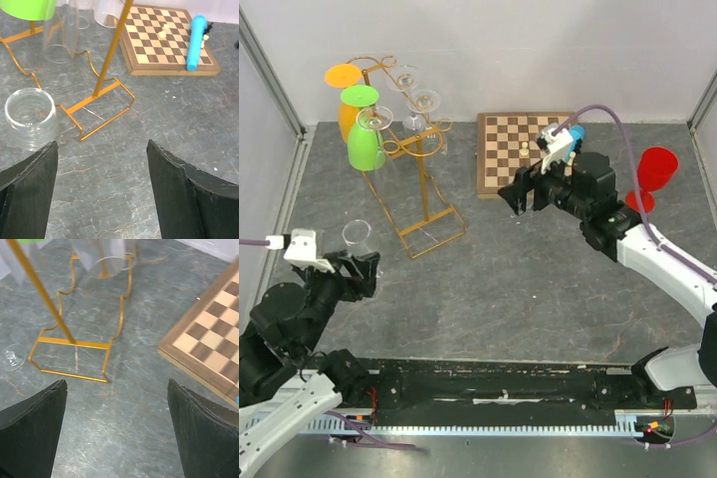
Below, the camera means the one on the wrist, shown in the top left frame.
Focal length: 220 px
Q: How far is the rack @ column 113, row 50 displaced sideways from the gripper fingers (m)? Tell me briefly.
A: Around 0.015 m to the right.
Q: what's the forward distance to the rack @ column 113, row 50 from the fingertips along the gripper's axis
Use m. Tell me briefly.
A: Around 0.238 m forward.
